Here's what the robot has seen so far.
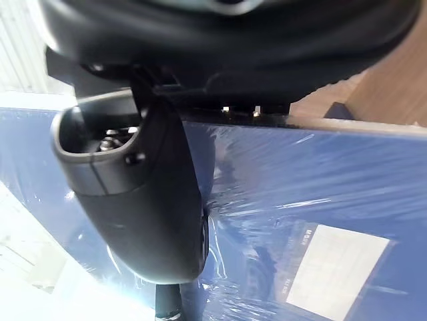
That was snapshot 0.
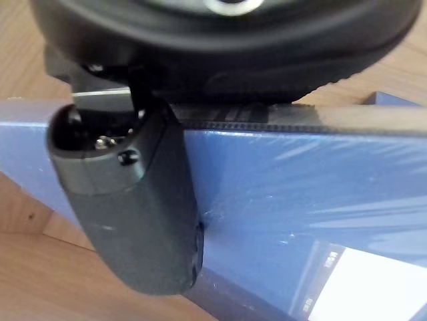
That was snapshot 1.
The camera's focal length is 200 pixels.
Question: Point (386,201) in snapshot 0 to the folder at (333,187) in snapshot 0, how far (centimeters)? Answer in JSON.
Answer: {"estimate_cm": 3.9}

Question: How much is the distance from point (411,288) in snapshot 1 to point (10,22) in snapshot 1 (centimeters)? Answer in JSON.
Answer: {"estimate_cm": 43.4}

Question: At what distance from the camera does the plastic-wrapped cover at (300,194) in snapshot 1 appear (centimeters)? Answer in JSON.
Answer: {"estimate_cm": 7.7}

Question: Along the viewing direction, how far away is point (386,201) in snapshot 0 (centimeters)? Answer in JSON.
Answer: {"estimate_cm": 11.2}

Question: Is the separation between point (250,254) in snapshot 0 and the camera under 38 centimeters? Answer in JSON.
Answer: {"estimate": true}

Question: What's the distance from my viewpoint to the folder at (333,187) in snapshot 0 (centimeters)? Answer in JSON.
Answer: {"estimate_cm": 10.0}

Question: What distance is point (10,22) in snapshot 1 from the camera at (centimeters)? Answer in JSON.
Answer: {"estimate_cm": 23.0}

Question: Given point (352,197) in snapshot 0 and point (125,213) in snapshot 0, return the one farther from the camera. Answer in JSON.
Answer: {"estimate": "point (352,197) in snapshot 0"}

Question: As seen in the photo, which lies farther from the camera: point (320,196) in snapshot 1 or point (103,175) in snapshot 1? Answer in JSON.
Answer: {"estimate": "point (320,196) in snapshot 1"}

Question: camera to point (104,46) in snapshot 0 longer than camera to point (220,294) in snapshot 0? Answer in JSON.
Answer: {"estimate": false}

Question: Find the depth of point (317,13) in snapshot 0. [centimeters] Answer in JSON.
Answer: {"estimate_cm": 3.9}

